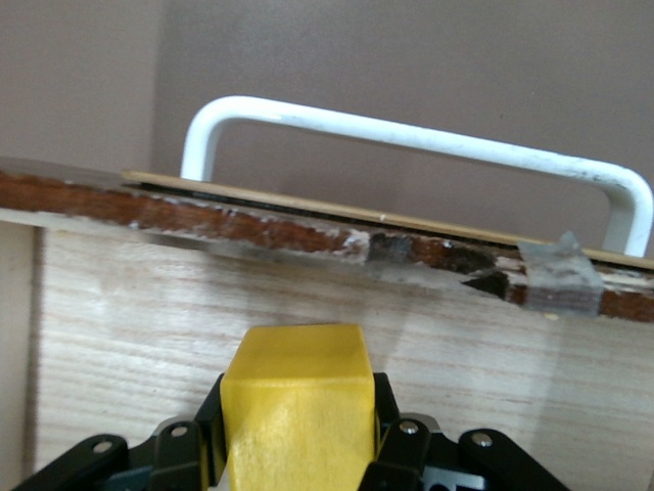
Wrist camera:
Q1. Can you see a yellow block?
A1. Yes.

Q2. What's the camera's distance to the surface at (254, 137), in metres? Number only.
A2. 0.265

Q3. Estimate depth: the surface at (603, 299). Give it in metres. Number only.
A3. 0.104

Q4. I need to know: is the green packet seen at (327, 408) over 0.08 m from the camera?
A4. Not visible.

